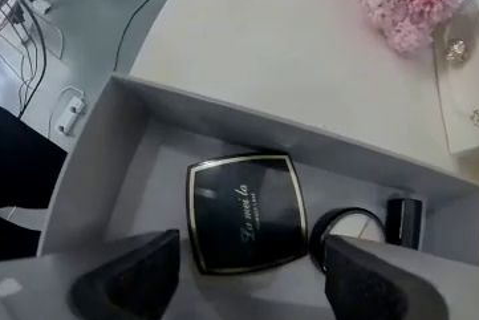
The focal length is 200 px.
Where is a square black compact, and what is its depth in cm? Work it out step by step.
Location: (246, 211)
Edge pixels: (235, 154), (255, 271)
Apparent size = √((255 - 235)² + (271 - 154)²) = 119 px
Actual size ≈ 6.6 cm
Depth = focal length · actual size / apparent size = 200 · 6.6 / 119 = 11.1 cm
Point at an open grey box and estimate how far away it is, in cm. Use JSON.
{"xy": [101, 166], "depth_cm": 9.9}
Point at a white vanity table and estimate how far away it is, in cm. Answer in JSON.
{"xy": [263, 44], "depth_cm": 16.2}
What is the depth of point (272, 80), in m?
0.15
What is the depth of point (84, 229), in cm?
9.3
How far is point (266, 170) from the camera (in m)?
0.11
